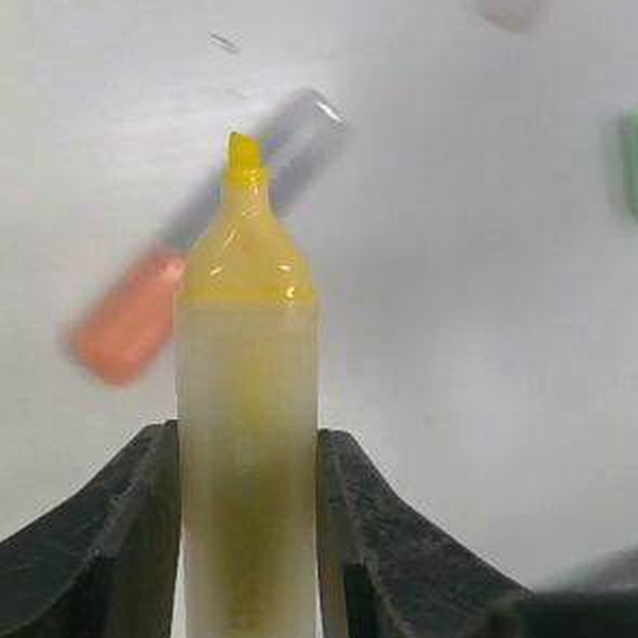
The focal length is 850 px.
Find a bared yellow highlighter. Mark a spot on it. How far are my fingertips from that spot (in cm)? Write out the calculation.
Where the fingertips would meet: at (249, 446), depth ≈ 14.9 cm
Bared yellow highlighter: at (245, 321), depth ≈ 12.9 cm
Ahead = object depth - fingertip depth = 12.9 - 14.9 = -2.0 cm
Right of the fingertips ≈ 0.0 cm
Down from the fingertips ≈ -2.1 cm
Total distance = sqrt(ahead^2 + right^2 + down^2) = sqrt((-2.0)^2 + 0.0^2 + (-2.1)^2) = 2.9 cm
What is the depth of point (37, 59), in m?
0.262
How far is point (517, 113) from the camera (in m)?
0.318
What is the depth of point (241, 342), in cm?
13.0
